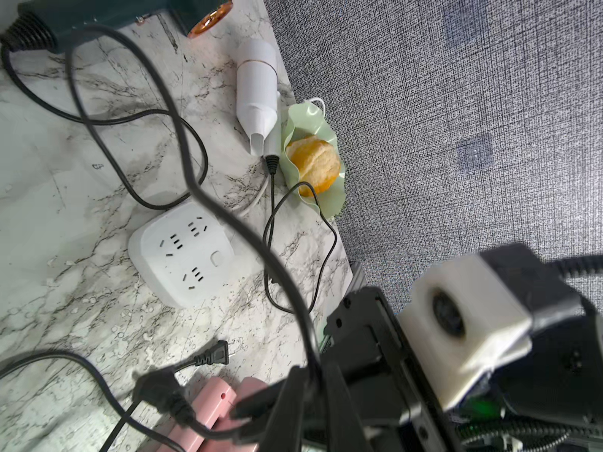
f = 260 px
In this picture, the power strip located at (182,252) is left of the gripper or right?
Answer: left
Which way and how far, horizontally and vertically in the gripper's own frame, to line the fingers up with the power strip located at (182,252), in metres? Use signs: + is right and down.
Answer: [-0.138, 0.055]
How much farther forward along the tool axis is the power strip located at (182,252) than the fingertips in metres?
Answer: 0.175
